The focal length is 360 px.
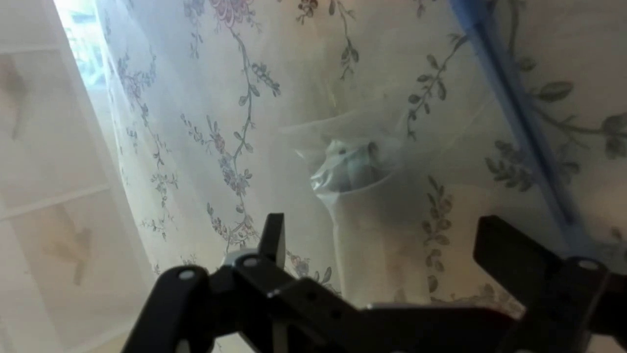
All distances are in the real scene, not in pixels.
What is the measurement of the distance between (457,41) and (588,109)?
0.05 m

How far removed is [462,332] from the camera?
0.09 meters

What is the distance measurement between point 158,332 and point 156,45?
0.26 m

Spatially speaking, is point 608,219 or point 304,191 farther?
point 304,191

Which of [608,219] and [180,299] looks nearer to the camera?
[180,299]

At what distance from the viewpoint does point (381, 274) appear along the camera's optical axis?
0.20 metres

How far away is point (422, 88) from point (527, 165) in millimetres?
52

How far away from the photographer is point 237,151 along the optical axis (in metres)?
0.25

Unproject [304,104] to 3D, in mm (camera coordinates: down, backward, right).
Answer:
(-42, -201, -6)

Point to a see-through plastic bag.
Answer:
(365, 206)

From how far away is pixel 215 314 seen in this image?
4.44 inches

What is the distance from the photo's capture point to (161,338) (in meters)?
0.08

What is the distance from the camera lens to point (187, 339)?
8.8cm

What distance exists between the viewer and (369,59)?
0.557 ft

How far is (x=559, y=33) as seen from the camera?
4.62 inches

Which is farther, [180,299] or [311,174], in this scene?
[311,174]

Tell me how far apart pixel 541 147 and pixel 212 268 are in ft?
0.89

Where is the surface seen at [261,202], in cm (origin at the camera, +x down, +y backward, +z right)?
(1.6, -24.9, -3.7)
